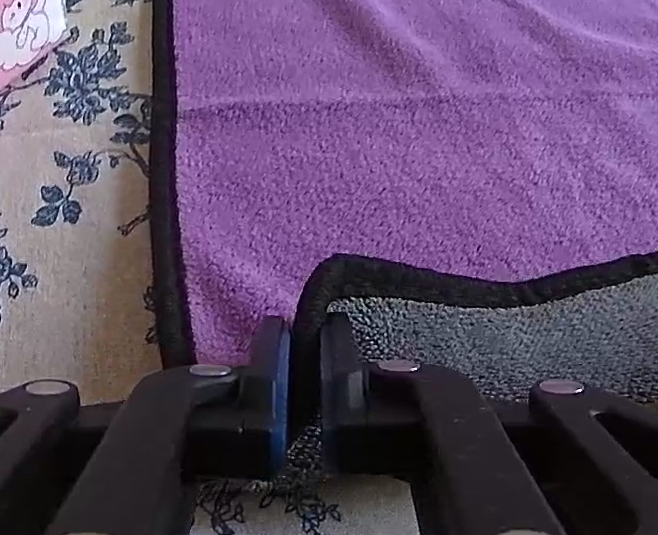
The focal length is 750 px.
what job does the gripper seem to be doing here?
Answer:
folding a cloth
Let me know the depth of the purple towel near x=444, y=79.
Answer:
27.0 cm
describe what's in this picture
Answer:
A black two-jaw gripper is pinching the folded-over edge of a purple and grey cloth with black trim, on a beige surface with a dark blue floral print.
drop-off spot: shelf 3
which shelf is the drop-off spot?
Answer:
The drop-off spot is shelf 3.
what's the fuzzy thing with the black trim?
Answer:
It's a purple cloth, likely a towel, with a grey underside.
Between the purple towel near x=444, y=79 and the surface at x=350, y=226, how far is it?
Answer:
8.5 cm
Of the surface at x=548, y=17 and the surface at x=460, y=125, which has the smaller depth?
Answer:
the surface at x=460, y=125
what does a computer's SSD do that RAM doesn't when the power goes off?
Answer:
keeps its data
